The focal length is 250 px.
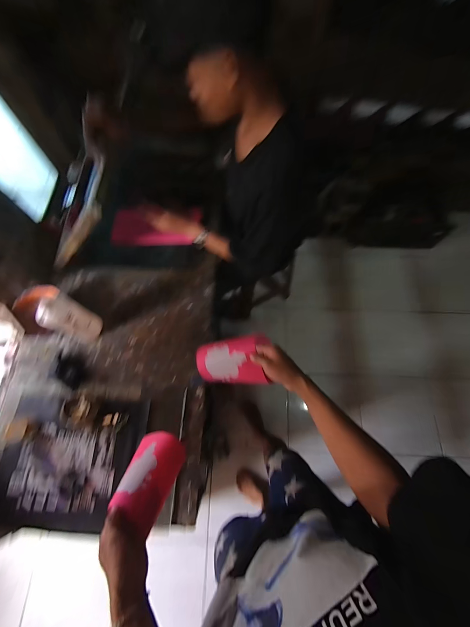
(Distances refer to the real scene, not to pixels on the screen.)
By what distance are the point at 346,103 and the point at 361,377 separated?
5.055 ft

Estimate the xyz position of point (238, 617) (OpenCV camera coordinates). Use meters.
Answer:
(0.004, 0.335, 0.277)

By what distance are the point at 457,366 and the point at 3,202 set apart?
2.180 meters

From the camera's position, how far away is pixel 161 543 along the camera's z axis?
3.603 feet

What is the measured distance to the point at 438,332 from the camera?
4.813 ft

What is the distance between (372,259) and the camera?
5.636 feet

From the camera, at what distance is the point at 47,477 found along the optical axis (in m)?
0.720

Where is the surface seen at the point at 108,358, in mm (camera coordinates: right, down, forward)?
(-430, 152, 855)

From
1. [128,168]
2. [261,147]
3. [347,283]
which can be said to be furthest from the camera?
[347,283]

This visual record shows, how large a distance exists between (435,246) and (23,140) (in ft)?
6.956

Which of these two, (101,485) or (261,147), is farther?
(101,485)

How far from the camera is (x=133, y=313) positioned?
0.907 meters

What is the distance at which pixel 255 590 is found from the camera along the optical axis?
302mm

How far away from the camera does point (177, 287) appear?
0.949 m

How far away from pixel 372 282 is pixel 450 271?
0.410 metres

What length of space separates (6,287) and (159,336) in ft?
1.803

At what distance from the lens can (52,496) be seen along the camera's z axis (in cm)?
70.4

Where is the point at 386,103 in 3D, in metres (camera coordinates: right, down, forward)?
(0.583, -0.807, 0.962)

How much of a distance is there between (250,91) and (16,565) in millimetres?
1971

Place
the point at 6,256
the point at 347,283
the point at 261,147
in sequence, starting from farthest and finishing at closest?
the point at 347,283 → the point at 6,256 → the point at 261,147

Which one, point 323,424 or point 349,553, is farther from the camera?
point 323,424

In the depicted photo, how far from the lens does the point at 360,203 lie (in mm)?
1520

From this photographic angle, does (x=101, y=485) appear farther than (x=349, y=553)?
Yes
